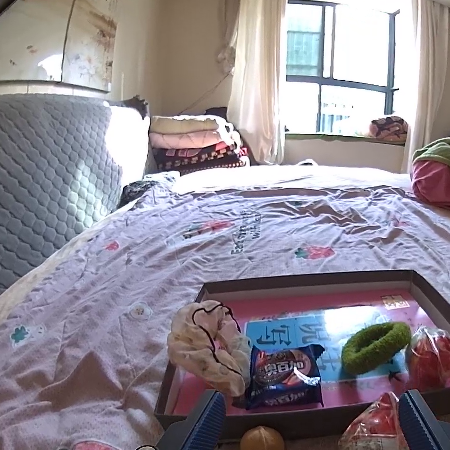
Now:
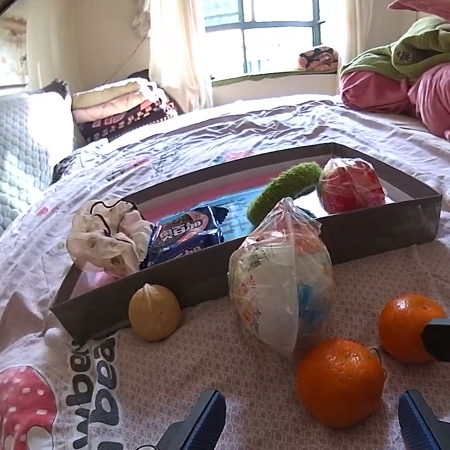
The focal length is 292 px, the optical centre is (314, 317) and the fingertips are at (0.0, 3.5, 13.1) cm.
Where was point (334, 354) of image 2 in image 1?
out of view
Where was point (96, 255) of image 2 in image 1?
[205, 377]
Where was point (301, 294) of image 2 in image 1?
out of view
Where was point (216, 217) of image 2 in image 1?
[315, 357]
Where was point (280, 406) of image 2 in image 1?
out of view
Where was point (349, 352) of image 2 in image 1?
out of view
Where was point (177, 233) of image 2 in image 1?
[281, 370]
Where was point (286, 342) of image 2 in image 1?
out of view
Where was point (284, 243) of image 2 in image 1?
[392, 441]
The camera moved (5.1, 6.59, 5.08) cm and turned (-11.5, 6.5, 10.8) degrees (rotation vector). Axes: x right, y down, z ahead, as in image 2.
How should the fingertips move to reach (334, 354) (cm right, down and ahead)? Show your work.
Match in image 1: out of view, so can't triangulate
Depth ≈ 12.2 cm
Right of the camera = (x - centre x) × depth / focal length = (334 - 314) × 12.2 / 292 = 0.8 cm
Down from the camera = (y - centre y) × depth / focal length = (354 - 317) × 12.2 / 292 = 1.5 cm
Offset = (right, down, depth) - fingertips = (0.8, 1.5, 12.2) - (0.0, 3.5, 13.1) = (0.8, -2.0, -0.9) cm
Is that point where the fingertips would close? no
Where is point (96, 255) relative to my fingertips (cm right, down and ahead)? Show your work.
Match in image 1: (205, 377)
Lens distortion: too large to triangulate
Depth ≈ 16.0 cm
Right of the camera ≈ -15.4 cm
Down from the camera ≈ -4.3 cm
Offset = (right, down, depth) - fingertips = (-15.4, -4.3, 16.0) - (0.0, 3.5, 13.1) = (-15.4, -7.8, 2.9) cm
Is that point where the fingertips would close? no
